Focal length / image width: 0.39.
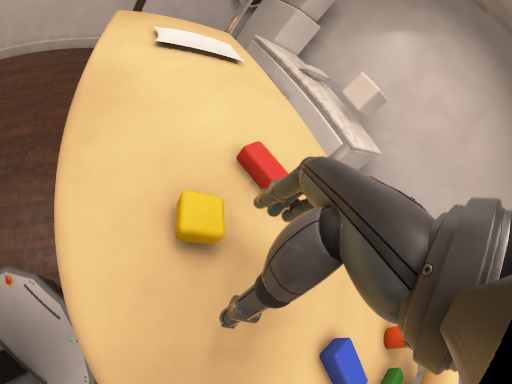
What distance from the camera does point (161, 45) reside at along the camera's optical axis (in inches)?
18.84

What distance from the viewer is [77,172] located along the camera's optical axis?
0.644 feet

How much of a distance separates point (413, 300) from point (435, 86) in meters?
1.945

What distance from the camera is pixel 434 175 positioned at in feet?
3.794

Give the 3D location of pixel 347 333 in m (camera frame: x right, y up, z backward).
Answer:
(0.179, -0.277, -0.292)

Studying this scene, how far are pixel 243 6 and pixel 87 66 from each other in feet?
3.342

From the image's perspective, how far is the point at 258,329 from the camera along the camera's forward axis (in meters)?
0.227

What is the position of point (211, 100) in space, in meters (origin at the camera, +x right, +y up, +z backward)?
(-0.108, 0.222, -0.441)

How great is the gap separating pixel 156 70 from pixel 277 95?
0.442 metres

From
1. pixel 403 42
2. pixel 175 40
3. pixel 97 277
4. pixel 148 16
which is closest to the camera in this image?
pixel 97 277

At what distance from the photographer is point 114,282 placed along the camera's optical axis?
16.8cm

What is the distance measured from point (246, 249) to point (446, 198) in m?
1.744

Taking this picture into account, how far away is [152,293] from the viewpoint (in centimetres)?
18.7

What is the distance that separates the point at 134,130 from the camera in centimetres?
28.3

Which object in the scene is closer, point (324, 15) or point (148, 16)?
point (148, 16)

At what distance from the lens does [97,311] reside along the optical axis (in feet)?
0.455

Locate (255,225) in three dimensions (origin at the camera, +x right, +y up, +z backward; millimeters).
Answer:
(-1, -54, -320)

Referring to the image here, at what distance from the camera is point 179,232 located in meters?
0.217

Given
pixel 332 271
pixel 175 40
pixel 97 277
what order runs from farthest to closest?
1. pixel 175 40
2. pixel 97 277
3. pixel 332 271

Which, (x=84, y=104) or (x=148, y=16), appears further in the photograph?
(x=148, y=16)

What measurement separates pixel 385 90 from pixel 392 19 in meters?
0.815

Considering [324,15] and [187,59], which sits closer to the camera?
[187,59]

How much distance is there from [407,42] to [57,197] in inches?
90.26
